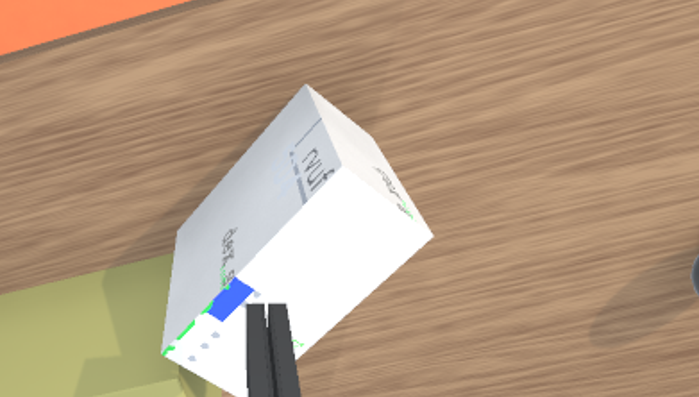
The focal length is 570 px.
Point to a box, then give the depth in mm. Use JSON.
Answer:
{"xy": [286, 240], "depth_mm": 180}

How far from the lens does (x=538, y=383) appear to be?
1.178 feet

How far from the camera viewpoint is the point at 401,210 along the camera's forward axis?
185mm

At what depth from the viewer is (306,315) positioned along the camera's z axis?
19.6cm

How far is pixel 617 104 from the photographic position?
0.921 feet

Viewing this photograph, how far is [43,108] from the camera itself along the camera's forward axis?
0.225 m

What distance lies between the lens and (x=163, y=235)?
266 millimetres

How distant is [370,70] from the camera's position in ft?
0.818
